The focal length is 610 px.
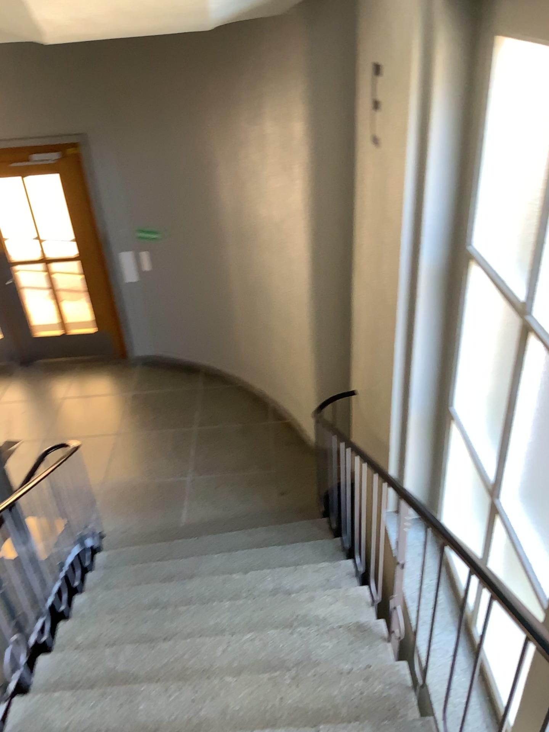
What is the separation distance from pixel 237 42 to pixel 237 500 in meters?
3.45

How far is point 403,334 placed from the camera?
3.05m

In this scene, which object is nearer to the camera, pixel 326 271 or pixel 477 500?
pixel 477 500

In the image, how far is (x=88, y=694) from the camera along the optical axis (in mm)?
2537

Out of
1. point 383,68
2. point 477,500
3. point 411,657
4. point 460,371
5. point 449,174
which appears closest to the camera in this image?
point 411,657

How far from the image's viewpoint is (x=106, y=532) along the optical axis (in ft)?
14.6

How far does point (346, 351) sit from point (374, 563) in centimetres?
219

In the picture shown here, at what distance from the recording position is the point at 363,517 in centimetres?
324

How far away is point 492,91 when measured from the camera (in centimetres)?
233

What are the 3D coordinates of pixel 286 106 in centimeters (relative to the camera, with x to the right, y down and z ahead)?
(9, -176, 425)

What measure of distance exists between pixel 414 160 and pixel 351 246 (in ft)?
5.76

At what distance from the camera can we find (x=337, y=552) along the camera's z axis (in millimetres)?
3732

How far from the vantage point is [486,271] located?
2734 mm

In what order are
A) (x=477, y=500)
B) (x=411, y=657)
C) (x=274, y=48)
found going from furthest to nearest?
1. (x=274, y=48)
2. (x=477, y=500)
3. (x=411, y=657)

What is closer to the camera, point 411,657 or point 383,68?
point 411,657

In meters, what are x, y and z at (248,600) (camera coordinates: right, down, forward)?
(-0.13, 1.27, 3.19)

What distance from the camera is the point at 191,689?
8.22 ft

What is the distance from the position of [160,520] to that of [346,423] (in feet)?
5.26

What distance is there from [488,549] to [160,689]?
151 centimetres

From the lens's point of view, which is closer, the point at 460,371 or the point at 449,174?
the point at 449,174

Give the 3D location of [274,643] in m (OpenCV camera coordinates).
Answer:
(0.01, 1.30, 2.77)

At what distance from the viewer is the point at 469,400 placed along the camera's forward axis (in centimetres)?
311

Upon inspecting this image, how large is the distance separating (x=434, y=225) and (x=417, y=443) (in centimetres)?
122
